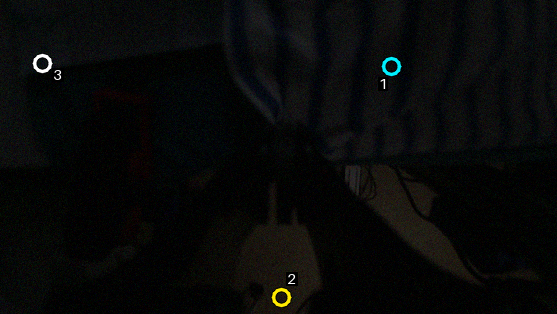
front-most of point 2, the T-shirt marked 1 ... T-shirt marked 1
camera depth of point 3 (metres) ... 0.129
